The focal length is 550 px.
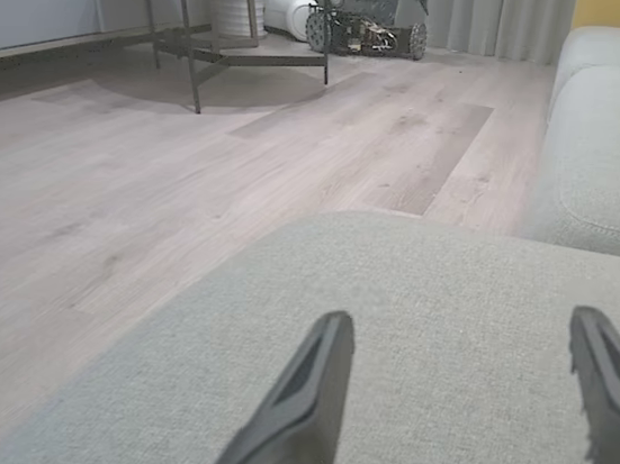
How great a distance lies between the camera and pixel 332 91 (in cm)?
244.1

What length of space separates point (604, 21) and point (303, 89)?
4.869 ft

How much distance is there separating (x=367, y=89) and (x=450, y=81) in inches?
20.29

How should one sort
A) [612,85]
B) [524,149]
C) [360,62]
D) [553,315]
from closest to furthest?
1. [553,315]
2. [612,85]
3. [524,149]
4. [360,62]

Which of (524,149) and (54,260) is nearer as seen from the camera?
(54,260)

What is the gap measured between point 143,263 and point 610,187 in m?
0.875

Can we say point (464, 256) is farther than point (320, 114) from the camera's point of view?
No

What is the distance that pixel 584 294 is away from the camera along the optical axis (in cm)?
36.6

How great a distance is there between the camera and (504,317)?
0.342 meters

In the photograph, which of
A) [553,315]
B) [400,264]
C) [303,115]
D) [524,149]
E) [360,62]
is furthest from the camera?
[360,62]

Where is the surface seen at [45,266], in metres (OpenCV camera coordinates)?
(-0.476, 0.069, 1.165)

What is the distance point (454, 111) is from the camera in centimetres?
224.1

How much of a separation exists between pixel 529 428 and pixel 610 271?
0.210m

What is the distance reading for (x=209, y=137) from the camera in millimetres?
1839

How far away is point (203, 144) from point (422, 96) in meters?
1.091

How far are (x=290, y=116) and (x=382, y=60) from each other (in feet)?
4.361

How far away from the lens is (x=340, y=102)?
2.277 m

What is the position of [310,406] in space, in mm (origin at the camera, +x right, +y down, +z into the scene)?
(0, 25, 81)

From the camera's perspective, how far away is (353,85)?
2.539 m

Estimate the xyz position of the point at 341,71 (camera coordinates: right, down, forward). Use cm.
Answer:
(16.4, -78.9, 282.7)

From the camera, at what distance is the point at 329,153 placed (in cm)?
174.0

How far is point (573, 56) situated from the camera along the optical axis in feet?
5.840

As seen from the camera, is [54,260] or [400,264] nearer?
[400,264]
